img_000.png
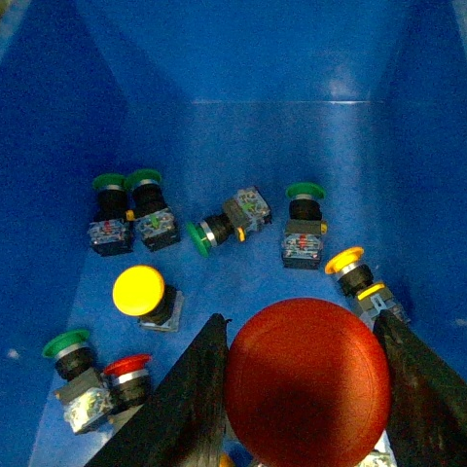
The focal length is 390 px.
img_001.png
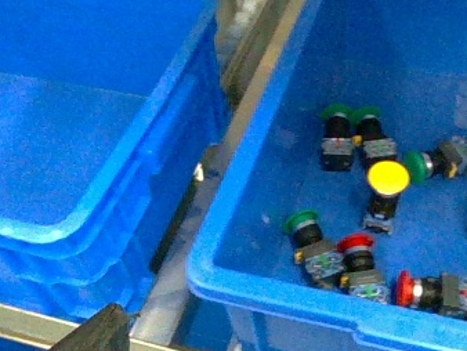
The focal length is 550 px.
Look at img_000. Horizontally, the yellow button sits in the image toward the left.
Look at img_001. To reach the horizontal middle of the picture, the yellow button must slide left.
